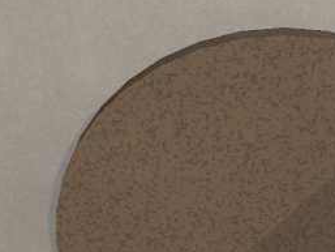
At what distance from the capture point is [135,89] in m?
0.138

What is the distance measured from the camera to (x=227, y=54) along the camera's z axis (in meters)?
0.133

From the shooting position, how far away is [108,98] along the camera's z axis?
144mm

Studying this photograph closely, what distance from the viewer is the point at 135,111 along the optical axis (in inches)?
5.53
